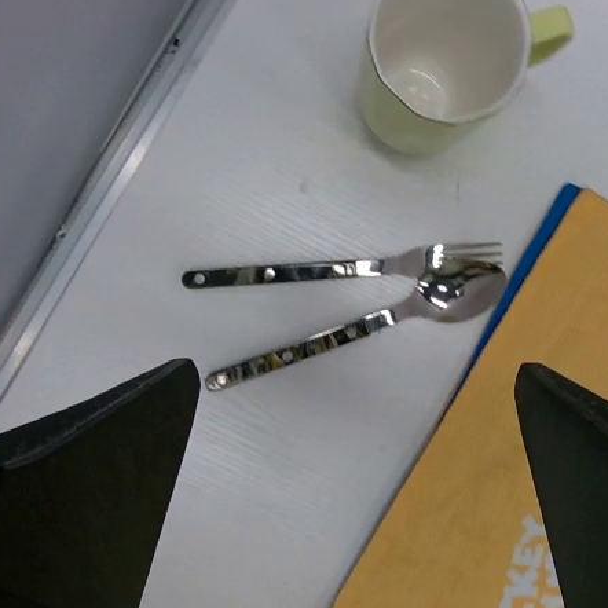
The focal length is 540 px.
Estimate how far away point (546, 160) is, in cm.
38.7
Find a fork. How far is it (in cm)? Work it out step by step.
Pixel: (341, 267)
Opposite edges: (188, 286), (501, 252)
Size in the image = √((501 - 188)² + (286 - 252)²) = 315 px
True size ≈ 21.6 cm
Depth = focal length · true size / size in the image = 540 · 21.6 / 315 = 37.0 cm
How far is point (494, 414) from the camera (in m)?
0.386
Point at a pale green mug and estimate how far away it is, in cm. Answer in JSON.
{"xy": [431, 61], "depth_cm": 31.8}
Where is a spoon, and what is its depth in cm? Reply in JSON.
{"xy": [341, 336], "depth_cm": 36.3}
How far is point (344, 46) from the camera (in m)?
0.367
